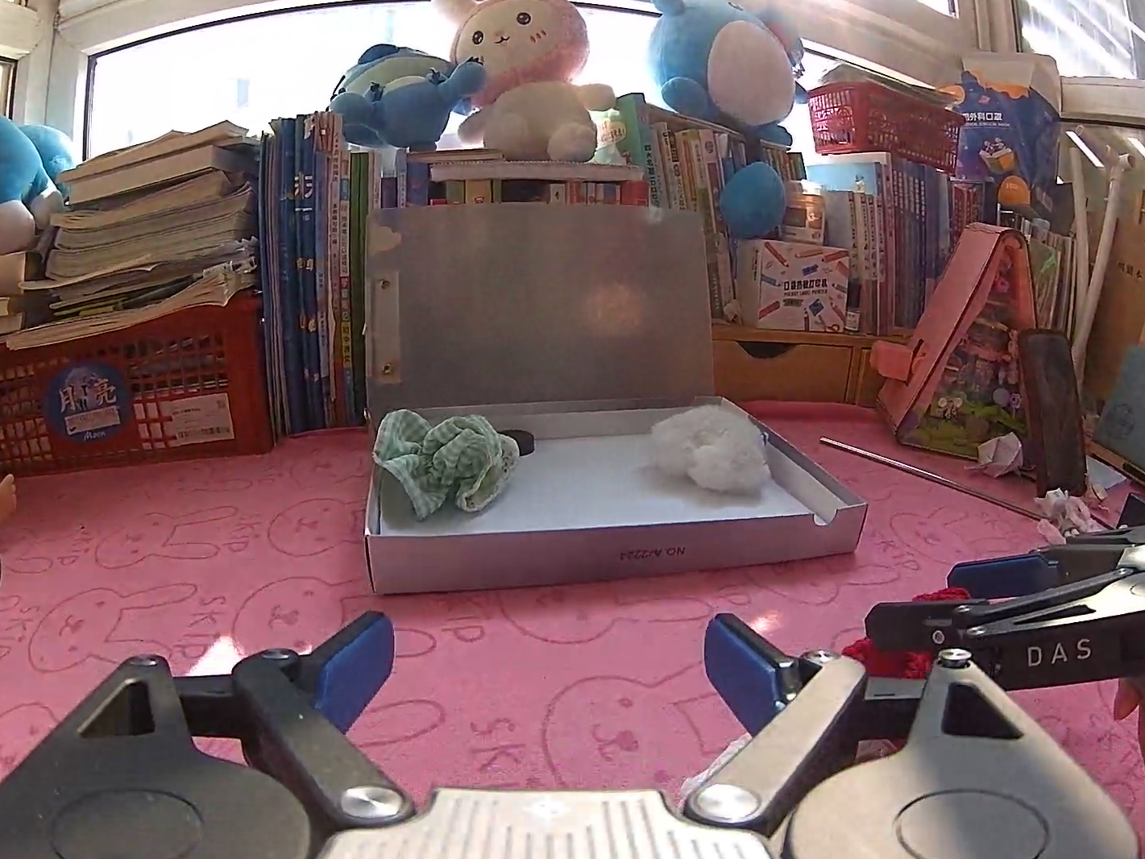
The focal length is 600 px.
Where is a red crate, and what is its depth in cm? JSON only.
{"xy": [862, 115], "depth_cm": 55.9}
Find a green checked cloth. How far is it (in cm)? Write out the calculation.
Location: (463, 458)
Edges: (441, 505), (448, 418)
Size in pixels = √((448 − 441)² + (505 − 418)²) = 87 px
Real size ≈ 5.6 cm
Distance from the camera = focal length × real size ÷ size in pixels = 600 × 5.6 ÷ 87 = 38.6 cm
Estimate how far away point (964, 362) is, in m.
0.497
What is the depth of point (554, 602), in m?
0.307
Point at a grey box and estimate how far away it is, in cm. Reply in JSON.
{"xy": [562, 323], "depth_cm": 52.9}
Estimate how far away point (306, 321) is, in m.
0.490
